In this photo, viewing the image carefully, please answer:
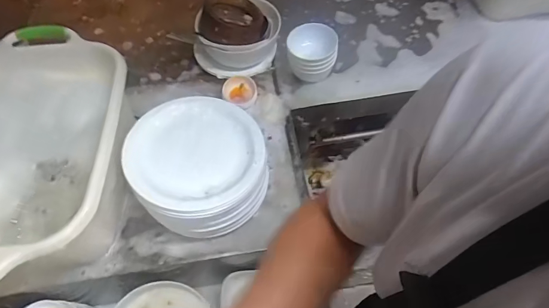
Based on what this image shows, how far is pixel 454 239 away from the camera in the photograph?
0.228 metres

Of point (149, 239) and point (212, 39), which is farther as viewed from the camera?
point (212, 39)

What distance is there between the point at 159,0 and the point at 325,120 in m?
0.603

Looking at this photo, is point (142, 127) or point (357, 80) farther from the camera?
point (357, 80)

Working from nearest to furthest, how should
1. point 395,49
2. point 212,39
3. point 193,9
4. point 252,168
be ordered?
point 252,168, point 212,39, point 395,49, point 193,9

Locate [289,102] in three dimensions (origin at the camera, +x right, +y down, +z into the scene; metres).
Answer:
(0.034, -0.115, 0.803)

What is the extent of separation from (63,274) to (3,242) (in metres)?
0.115

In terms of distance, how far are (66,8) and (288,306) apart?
1.031 meters

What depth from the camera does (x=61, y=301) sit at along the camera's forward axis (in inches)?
26.42

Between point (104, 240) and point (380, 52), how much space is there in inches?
28.16

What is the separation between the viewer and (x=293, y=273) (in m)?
0.436

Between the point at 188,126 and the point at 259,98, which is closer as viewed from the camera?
the point at 188,126

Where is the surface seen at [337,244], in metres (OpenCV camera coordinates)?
(0.079, 0.113, 0.452)

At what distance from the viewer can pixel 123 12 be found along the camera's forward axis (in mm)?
1050

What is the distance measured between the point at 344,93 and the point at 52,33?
1.952 feet

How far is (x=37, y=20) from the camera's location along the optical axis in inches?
40.36

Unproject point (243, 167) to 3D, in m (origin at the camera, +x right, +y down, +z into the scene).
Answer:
(-0.052, 0.022, 0.603)

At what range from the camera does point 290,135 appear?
2.490 ft

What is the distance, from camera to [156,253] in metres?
0.648

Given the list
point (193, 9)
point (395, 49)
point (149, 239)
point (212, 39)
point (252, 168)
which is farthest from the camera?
point (193, 9)

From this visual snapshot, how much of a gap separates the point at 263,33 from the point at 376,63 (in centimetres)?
27.3

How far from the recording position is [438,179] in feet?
0.783

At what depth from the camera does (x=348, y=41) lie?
2.886 feet
